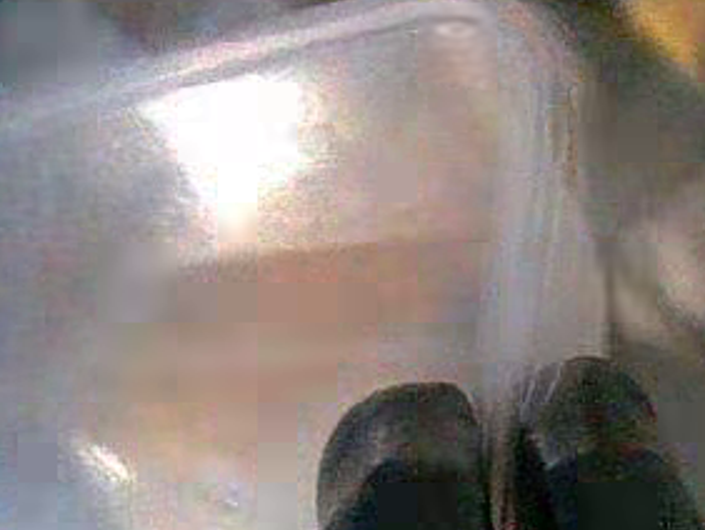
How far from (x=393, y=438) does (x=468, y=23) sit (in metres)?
0.053

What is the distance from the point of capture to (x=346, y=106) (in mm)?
144

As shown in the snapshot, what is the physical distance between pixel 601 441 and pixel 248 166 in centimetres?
8.9

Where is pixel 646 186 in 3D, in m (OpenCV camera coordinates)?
(0.068, -0.018, 0.235)

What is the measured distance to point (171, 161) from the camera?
165 millimetres

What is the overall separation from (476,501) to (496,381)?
0.073ft

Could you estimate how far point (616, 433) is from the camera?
8.0 cm

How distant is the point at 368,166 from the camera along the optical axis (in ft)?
0.481

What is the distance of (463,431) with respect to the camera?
0.082 metres

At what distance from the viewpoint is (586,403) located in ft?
0.282

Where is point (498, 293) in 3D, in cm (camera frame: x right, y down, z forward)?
(1.4, 0.3, 9.7)

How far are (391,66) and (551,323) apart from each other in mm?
52

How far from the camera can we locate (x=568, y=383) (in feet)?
0.294

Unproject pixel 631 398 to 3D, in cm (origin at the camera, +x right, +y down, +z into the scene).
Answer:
(2.5, 1.2, 8.8)

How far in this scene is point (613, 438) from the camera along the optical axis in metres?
0.080

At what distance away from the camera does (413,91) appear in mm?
136

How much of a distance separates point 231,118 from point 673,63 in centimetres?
9.4
